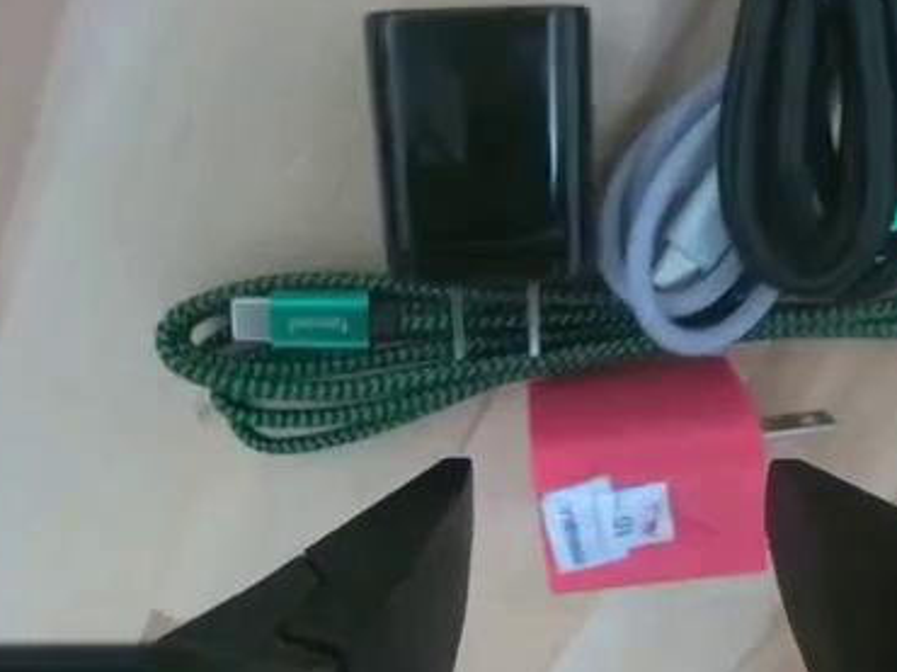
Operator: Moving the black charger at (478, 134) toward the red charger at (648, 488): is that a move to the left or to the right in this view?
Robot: Right
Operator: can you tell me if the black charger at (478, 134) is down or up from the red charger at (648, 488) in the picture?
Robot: Up
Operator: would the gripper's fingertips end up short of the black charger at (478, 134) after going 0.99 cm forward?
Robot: Yes
